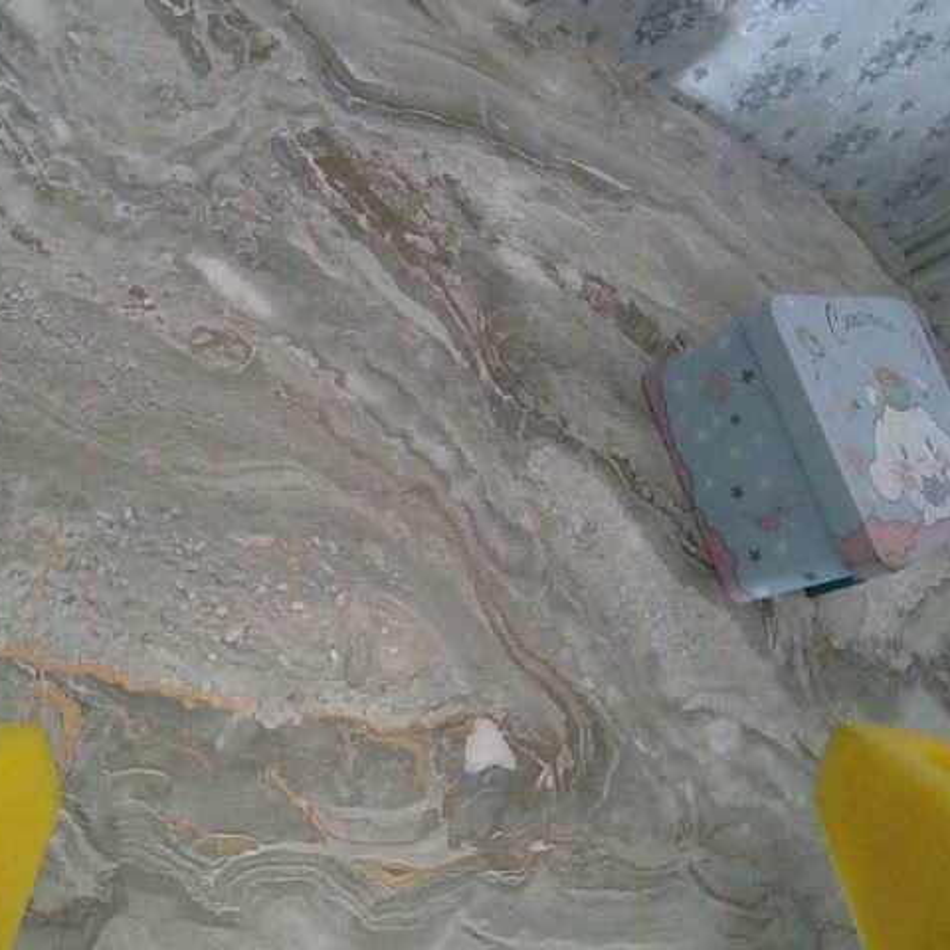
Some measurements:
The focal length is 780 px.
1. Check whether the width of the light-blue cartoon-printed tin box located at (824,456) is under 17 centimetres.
yes
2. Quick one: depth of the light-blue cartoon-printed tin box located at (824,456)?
Close to 0.325 metres.
